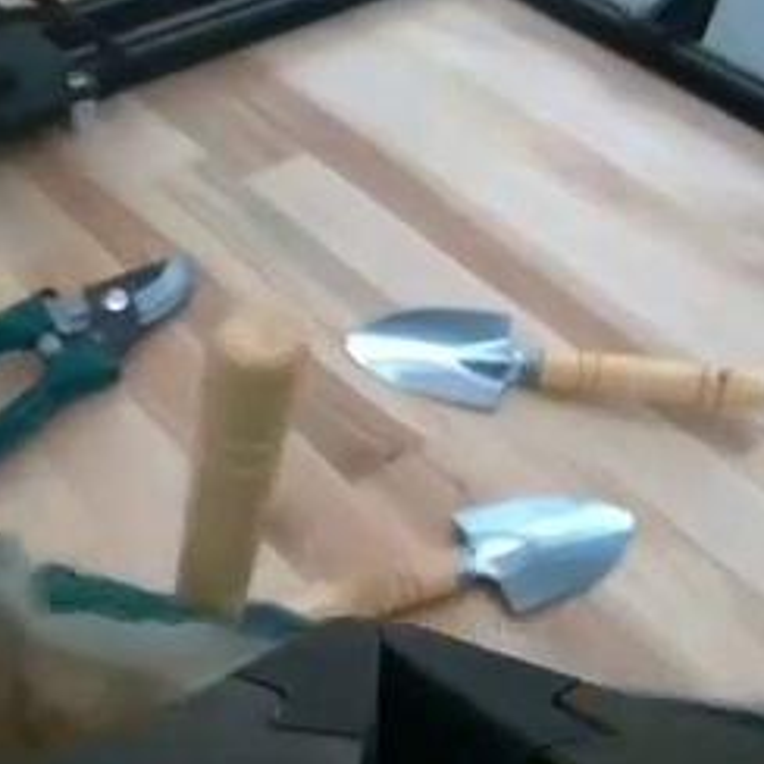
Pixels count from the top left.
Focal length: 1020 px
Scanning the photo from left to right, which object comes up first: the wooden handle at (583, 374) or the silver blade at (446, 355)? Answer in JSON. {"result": "the silver blade"}
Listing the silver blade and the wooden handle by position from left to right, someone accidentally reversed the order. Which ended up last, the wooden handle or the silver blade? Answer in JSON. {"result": "the silver blade"}
